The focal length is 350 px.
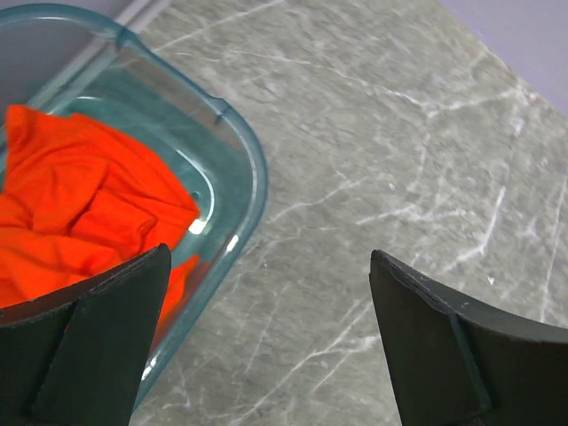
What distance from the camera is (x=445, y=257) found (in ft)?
1.381

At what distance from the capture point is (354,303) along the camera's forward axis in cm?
38.0

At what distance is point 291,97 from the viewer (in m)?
0.396

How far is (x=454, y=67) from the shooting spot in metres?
0.468

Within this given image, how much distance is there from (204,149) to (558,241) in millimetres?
487

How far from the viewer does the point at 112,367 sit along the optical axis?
0.101m

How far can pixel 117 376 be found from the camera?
104mm

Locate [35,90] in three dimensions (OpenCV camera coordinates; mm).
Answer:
(-223, -113, 310)

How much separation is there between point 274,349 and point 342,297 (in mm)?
90

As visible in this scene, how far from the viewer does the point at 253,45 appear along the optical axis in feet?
1.289

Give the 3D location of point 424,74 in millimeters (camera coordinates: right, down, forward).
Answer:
(186, -184, 452)

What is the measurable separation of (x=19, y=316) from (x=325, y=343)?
328mm

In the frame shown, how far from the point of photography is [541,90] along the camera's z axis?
50.2cm

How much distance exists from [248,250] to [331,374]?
15.6cm

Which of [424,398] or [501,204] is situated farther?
[501,204]

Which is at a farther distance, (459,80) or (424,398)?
(459,80)

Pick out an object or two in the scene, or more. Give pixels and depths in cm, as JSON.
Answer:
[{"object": "translucent bin", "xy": [253, 169], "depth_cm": 28.6}, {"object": "crumpled orange-red t-shirt", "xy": [79, 196], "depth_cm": 29.6}]

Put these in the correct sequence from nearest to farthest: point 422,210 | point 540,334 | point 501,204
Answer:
point 540,334, point 422,210, point 501,204
